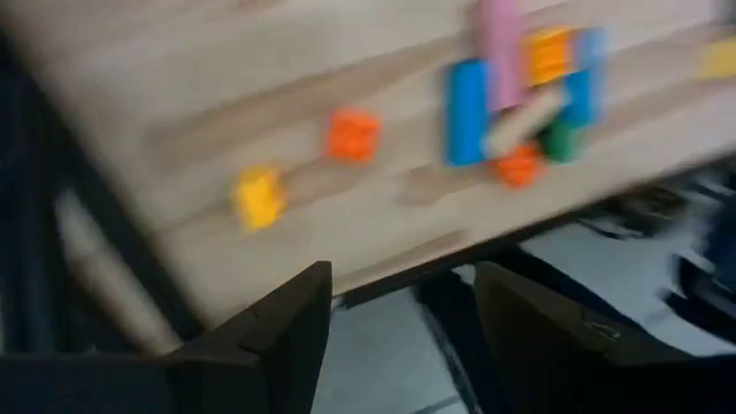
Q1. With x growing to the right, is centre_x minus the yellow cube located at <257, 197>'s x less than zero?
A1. no

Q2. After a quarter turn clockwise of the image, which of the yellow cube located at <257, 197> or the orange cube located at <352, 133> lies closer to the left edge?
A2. the yellow cube

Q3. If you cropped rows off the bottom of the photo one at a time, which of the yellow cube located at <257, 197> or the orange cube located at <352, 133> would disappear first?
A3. the yellow cube

